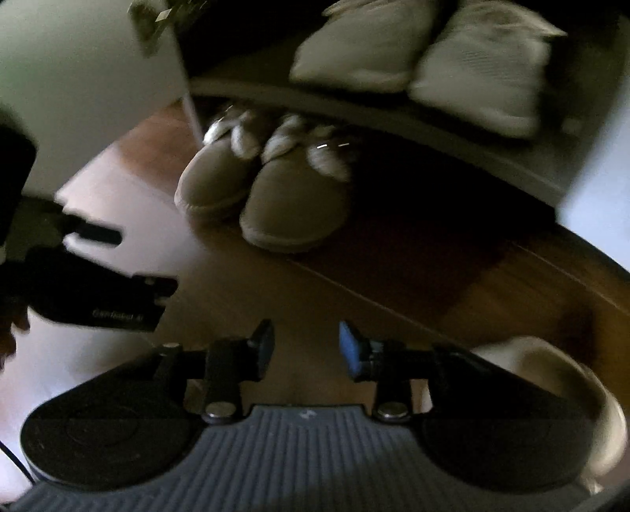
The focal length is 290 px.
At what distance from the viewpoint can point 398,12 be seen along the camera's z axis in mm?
200

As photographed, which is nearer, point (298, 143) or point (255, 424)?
point (255, 424)

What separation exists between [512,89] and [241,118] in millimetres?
298

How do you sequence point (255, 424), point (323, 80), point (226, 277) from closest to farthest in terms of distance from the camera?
point (255, 424), point (323, 80), point (226, 277)

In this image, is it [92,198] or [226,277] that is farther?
[92,198]

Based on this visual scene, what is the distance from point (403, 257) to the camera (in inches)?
11.61

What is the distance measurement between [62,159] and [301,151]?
0.844ft

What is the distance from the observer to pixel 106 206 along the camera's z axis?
0.379m

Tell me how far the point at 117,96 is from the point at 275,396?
335 mm

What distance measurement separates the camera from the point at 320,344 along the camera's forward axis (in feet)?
0.829

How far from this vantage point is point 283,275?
294 millimetres

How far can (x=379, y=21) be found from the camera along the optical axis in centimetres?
20.0

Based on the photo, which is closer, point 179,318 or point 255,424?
point 255,424

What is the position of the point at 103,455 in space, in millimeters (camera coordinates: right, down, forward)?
(-37, 37, 35)

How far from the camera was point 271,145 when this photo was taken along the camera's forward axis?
30.5 cm

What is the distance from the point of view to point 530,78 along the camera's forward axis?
159 mm

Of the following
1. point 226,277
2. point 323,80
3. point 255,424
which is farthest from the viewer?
point 226,277

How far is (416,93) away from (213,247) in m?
0.256

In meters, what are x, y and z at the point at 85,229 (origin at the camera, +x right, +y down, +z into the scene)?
(-0.175, -0.020, 0.185)

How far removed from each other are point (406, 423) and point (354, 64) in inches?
9.92

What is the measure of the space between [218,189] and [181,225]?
6.9cm

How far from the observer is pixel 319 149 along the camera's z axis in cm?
28.9

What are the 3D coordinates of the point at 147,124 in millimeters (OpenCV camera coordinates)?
(-325, -266, 499)
